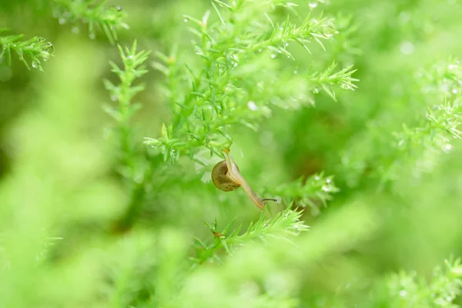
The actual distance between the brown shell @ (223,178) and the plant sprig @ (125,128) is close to 0.039 m.
